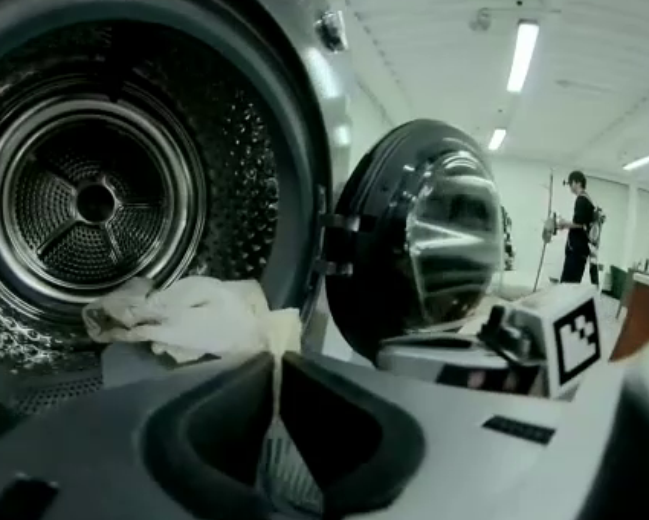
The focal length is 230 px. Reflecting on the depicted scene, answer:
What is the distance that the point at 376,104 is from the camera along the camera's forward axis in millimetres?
3082

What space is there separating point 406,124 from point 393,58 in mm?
3164

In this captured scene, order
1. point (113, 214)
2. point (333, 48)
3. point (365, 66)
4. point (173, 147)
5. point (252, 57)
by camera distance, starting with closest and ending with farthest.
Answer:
point (252, 57), point (333, 48), point (113, 214), point (173, 147), point (365, 66)

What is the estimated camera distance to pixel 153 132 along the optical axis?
1.375 feet

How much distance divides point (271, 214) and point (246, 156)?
151mm

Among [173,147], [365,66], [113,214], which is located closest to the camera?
[113,214]

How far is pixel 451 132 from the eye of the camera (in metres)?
0.370

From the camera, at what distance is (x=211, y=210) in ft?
1.933

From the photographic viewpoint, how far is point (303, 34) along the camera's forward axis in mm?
190

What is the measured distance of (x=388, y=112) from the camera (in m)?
3.415

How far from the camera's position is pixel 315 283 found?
1.149ft

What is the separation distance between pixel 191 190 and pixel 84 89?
14.60 inches

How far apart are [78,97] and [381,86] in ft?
11.685

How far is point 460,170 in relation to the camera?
358mm

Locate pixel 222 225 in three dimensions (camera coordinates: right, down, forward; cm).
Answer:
(-27.5, -9.2, 57.6)

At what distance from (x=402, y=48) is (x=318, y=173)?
10.327ft

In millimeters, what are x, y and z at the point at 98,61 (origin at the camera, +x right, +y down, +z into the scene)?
(-433, -404, 222)

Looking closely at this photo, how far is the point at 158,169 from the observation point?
1.562 feet

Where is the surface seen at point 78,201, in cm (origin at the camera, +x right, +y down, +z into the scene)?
(-53.6, -12.4, 32.0)

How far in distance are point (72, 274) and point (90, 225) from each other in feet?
0.416

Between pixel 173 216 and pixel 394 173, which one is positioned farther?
pixel 173 216

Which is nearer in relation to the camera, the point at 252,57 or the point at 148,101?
the point at 252,57

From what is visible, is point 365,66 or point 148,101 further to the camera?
point 365,66
